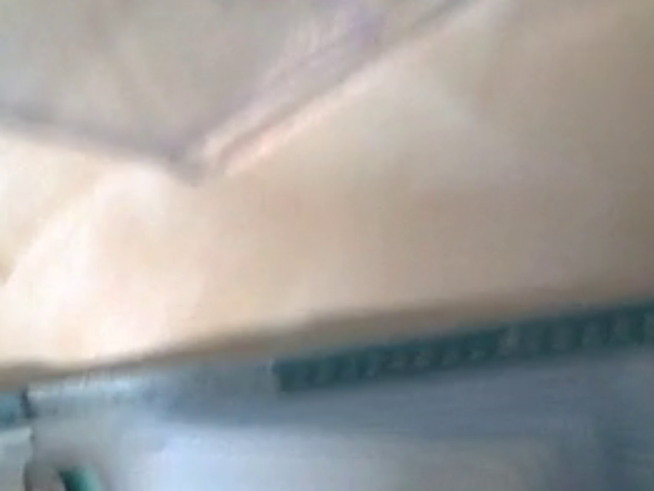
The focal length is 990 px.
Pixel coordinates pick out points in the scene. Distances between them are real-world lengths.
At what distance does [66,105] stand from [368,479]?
61mm

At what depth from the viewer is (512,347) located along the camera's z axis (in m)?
0.097

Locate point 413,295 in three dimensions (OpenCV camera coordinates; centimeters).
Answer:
(0.9, 0.5, 10.5)

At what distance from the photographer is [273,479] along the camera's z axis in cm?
11.1

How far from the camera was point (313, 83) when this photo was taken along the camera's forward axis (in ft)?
0.355

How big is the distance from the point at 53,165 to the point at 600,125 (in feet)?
0.239

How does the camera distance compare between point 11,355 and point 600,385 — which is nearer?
point 600,385

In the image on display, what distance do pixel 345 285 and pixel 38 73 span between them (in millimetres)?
51

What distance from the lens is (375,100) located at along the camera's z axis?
0.104 meters

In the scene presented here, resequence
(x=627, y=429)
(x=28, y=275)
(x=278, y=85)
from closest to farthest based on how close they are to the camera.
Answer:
(x=627, y=429), (x=278, y=85), (x=28, y=275)

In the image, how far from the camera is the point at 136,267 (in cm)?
12.7

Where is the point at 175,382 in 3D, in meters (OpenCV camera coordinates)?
(-0.018, 0.017, 0.125)

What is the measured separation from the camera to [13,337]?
142 mm

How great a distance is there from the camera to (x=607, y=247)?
0.301 ft

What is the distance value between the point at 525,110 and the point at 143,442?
0.063 m

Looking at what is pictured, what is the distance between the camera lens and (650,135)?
0.088m

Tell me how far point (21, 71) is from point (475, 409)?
0.245 feet

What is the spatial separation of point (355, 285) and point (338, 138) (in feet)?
0.052

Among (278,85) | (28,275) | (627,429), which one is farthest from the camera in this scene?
(28,275)

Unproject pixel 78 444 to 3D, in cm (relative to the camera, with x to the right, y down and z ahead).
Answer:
(-3.1, 2.6, 13.1)

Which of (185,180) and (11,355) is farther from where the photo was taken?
(11,355)

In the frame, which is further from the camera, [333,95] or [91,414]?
[91,414]

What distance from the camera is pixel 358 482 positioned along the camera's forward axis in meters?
0.104
